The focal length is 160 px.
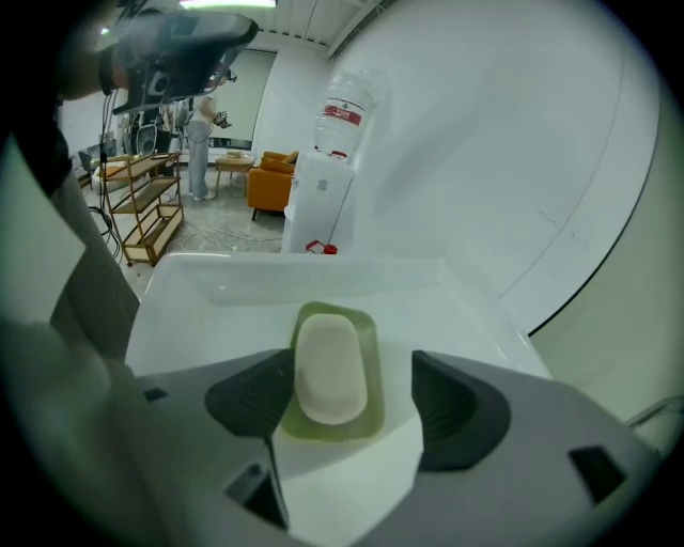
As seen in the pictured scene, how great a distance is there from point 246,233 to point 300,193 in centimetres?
84.5

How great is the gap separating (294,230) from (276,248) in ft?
1.47

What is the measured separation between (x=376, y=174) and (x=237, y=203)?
1789mm

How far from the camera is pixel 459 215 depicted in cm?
34.0

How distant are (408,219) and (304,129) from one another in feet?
10.28

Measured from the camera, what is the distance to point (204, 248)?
40.55 inches

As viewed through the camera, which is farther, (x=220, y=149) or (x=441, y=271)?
(x=220, y=149)

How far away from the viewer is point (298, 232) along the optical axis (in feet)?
3.25

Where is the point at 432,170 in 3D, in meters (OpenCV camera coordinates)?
(0.259, -0.304, 0.402)

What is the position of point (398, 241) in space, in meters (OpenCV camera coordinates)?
(0.179, -0.102, 0.533)

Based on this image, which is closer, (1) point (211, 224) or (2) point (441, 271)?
(2) point (441, 271)

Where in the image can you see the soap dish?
[374, 374]

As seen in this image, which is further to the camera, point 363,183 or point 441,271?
point 363,183

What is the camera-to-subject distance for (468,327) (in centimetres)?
27.1

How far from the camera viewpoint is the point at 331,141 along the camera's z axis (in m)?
0.73

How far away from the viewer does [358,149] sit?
777 millimetres

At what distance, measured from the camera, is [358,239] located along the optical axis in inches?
30.54

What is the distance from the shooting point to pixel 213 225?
124.3 cm
